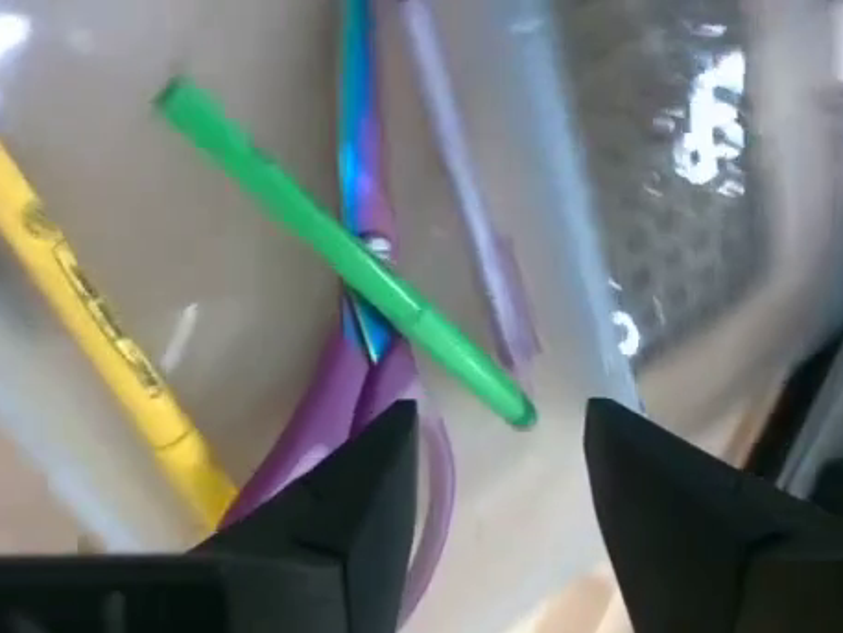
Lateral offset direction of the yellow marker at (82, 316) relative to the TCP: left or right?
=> Confirmed: left.
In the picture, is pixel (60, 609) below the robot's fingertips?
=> Yes.
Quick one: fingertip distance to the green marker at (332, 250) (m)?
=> roughly 0.07 m
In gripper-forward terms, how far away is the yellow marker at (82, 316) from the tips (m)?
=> Still 0.04 m.
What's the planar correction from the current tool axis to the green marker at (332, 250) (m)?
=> The gripper should go 0.04 m to the left and 0.02 m up.
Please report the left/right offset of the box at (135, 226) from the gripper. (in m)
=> Estimate: 0.09 m to the left.
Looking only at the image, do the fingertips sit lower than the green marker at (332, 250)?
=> Yes.
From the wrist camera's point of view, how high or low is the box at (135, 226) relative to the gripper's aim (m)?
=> Roughly 0.03 m up.
